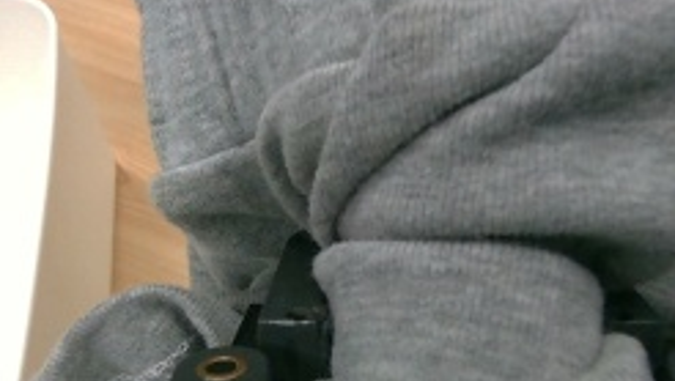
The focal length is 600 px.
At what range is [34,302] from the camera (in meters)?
0.187

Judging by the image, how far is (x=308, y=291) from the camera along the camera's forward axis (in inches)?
3.33

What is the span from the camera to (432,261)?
0.067 metres

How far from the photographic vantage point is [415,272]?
0.222ft

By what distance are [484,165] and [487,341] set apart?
0.020 meters

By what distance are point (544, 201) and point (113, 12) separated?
0.412 m

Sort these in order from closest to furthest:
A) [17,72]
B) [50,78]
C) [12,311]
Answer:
[50,78], [12,311], [17,72]

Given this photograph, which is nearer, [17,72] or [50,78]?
[50,78]

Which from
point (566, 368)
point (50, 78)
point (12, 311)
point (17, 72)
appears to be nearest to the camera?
point (566, 368)

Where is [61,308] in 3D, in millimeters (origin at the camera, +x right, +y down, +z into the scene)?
(-95, 41, 211)

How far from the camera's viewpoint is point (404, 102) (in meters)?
0.069

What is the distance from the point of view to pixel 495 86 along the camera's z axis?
0.067 m

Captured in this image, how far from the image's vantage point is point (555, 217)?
0.065m

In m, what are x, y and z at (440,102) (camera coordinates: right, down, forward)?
(0.012, -0.010, 0.068)

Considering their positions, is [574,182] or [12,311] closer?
[574,182]

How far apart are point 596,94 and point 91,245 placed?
0.780ft

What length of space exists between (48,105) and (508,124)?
0.672 ft

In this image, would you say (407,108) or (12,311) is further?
(12,311)

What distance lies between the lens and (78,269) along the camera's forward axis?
23.5 centimetres

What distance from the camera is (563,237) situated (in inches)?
2.63

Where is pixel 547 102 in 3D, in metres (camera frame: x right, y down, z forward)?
(0.023, -0.010, 0.065)

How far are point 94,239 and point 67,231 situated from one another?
3.7 centimetres
